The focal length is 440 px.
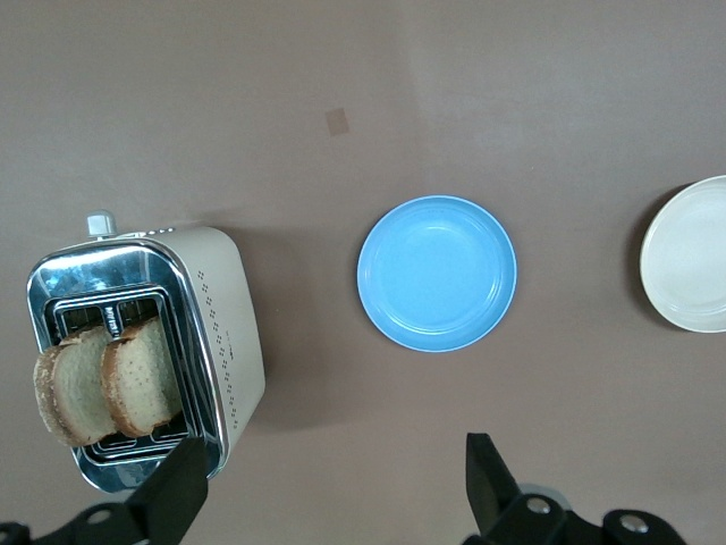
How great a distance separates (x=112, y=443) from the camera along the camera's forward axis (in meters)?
0.421

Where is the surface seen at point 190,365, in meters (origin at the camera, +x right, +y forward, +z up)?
(-0.164, 0.406, -0.081)

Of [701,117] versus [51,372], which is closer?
[51,372]

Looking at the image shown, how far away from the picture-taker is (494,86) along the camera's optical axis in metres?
0.531

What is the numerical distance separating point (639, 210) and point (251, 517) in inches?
26.79

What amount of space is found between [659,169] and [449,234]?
0.275m

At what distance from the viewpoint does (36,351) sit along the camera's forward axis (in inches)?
23.33

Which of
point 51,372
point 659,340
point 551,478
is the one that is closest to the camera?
point 51,372

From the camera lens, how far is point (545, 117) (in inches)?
21.15

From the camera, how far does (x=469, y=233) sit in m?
0.552

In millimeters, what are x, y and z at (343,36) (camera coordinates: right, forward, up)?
(-28, 522, 287)

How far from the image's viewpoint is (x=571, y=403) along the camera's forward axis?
1.978 ft

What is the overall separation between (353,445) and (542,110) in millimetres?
505

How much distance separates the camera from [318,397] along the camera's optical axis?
23.75 inches

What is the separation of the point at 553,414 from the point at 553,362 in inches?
3.02

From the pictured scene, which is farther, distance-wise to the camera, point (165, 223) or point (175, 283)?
point (165, 223)

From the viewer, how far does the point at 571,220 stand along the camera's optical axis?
22.01 inches

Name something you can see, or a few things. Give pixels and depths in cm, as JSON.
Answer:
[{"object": "toaster", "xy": [221, 329], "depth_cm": 44.5}]
